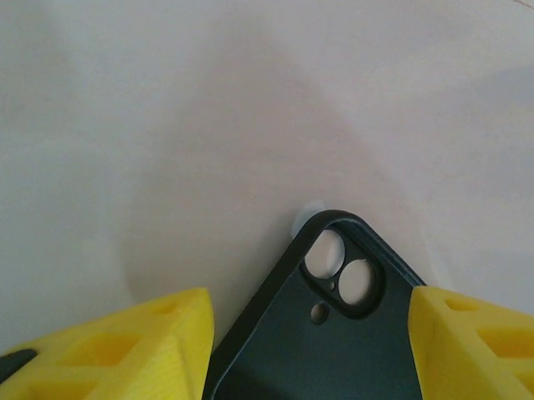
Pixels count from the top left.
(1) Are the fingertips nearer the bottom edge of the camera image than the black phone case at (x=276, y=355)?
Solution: No.
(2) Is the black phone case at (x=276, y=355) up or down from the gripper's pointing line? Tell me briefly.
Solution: It's down.
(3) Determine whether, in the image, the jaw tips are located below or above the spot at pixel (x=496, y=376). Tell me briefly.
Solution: In the image, the jaw tips are above the spot at pixel (x=496, y=376).
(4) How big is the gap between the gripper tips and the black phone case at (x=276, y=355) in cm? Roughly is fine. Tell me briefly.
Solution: Around 4 centimeters, I'd say.
